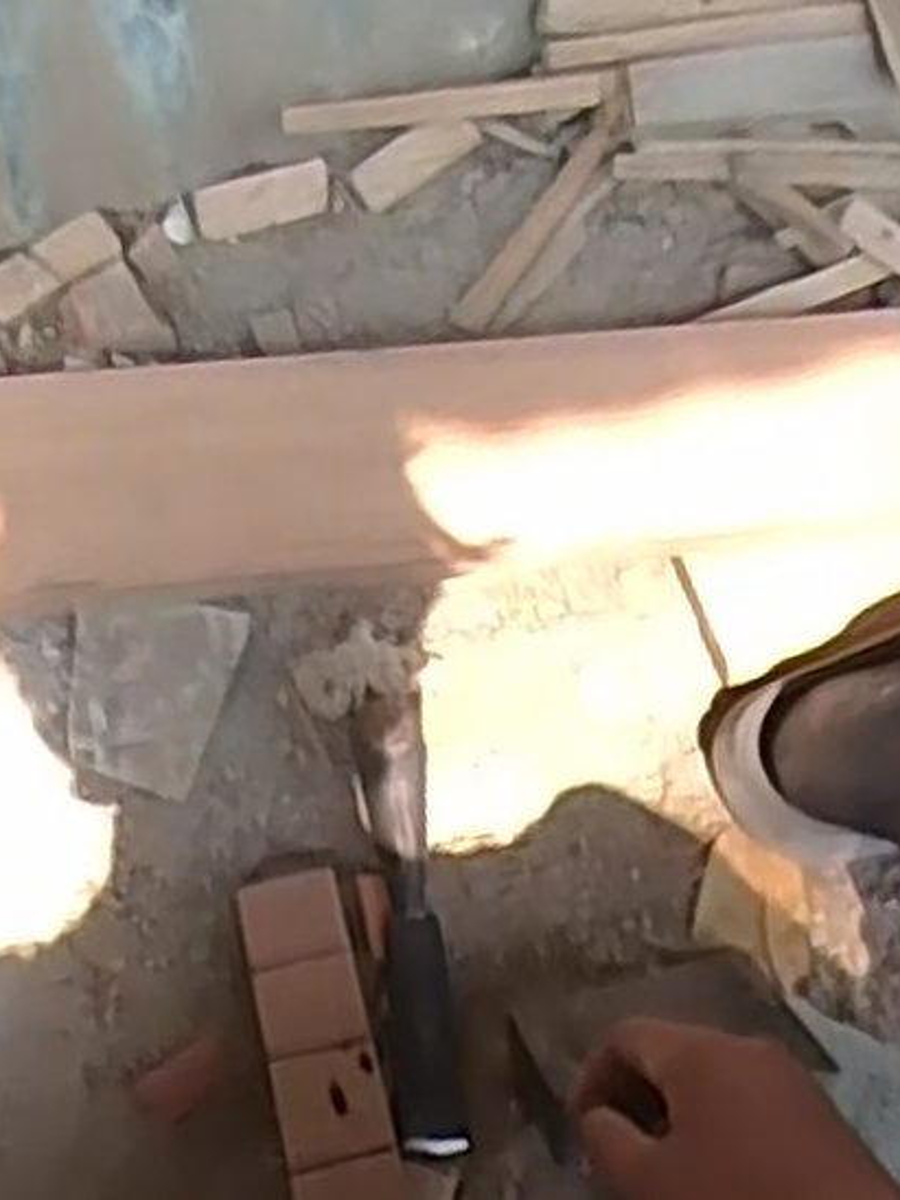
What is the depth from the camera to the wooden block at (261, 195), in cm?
80.0
